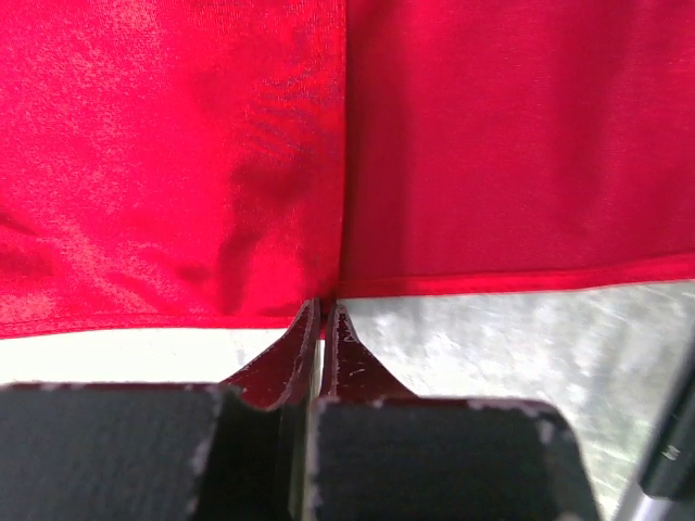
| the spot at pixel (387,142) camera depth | 12.8 centimetres. |
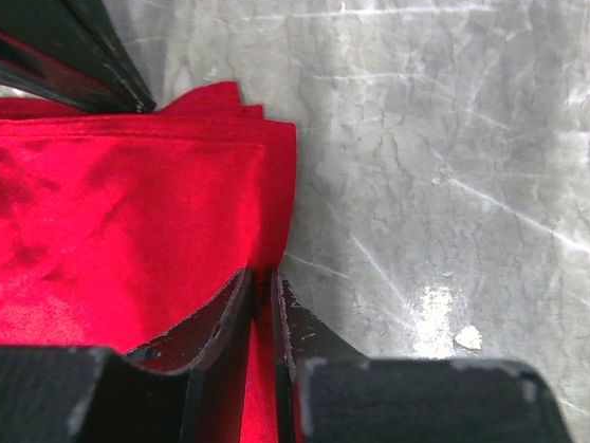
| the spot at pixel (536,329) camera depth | 14.9 centimetres. |
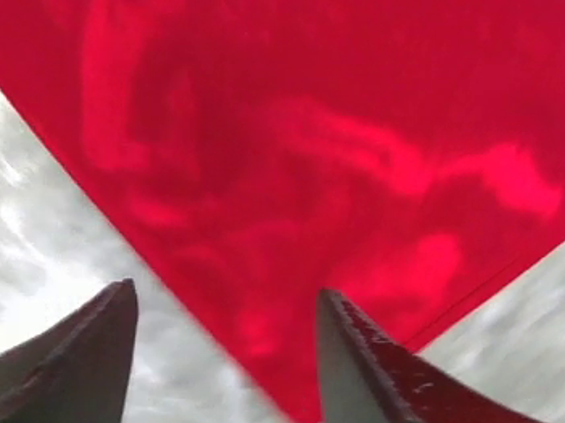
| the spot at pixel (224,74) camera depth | 24.7 centimetres. |
